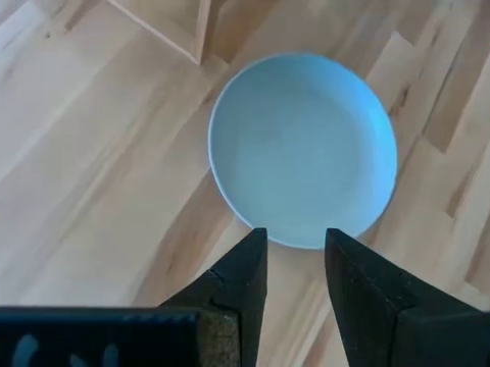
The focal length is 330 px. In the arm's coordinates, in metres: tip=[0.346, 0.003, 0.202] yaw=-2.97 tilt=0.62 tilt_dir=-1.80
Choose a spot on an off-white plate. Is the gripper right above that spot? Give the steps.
Off-white plate: pixel (303, 152)
Spot straight below the gripper: (221, 253)
Offset right in the picture ≈ 0.082 m
Offset up in the picture ≈ 0.105 m
Picture right, in the arm's axes = (cos(yaw), sin(yaw)) = (cos(-2.97), sin(-2.97)) = (-0.985, -0.171)
Picture up, in the arm's axes = (-sin(yaw), cos(yaw)) = (0.171, -0.985)
Move = offset right × picture right + offset up × picture up = 0.082 × (-0.985, -0.171) + 0.105 × (0.171, -0.985) = (-0.063, -0.117) m
New position = tip + move = (0.346, 0.003) + (-0.063, -0.117) = (0.283, -0.114) m
Distance to move = √((-0.063)² + (-0.117)²) = 0.133 m
Lined up (within 0.02 m)? 0.133 ≥ 0.02, so no
